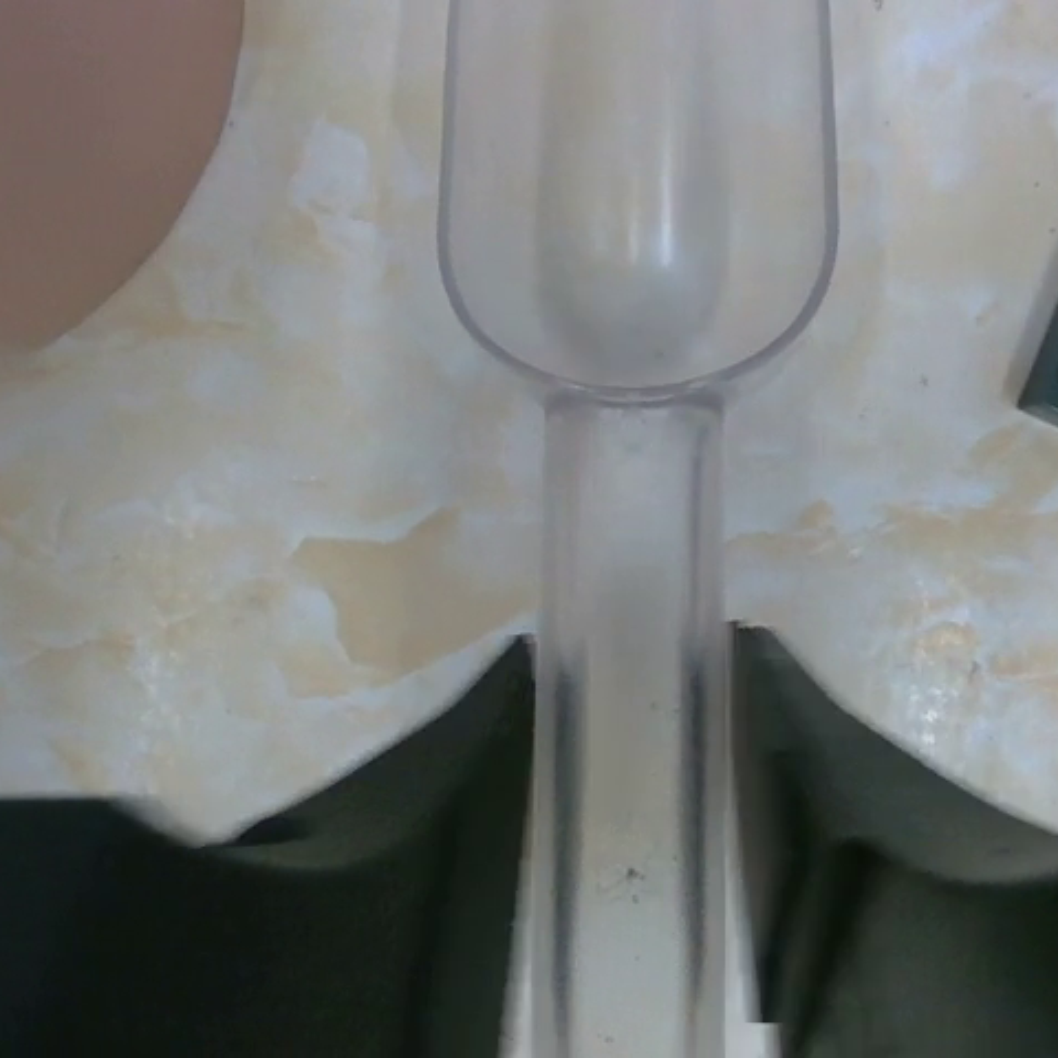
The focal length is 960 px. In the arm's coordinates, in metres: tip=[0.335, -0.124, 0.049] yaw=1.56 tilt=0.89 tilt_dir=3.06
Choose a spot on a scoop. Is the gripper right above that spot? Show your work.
Scoop: at (638, 159)
Spot straight below the gripper: (628, 635)
Offset right in the picture ≈ 0.001 m
Offset up in the picture ≈ 0.089 m
Picture right, in the arm's axes = (cos(yaw), sin(yaw)) = (cos(1.56), sin(1.56)) = (0.011, 1.000)
Picture up, in the arm's axes = (-sin(yaw), cos(yaw)) = (-1.000, 0.011)
Move = offset right × picture right + offset up × picture up = 0.001 × (0.011, 1.000) + 0.089 × (-1.000, 0.011) = (-0.089, 0.002) m
New position = tip + move = (0.335, -0.124) + (-0.089, 0.002) = (0.246, -0.122) m
Length of the move = √((-0.089)² + 0.002²) = 0.089 m
Lined up (within 0.02 m)? 0.089 ≥ 0.02, so no
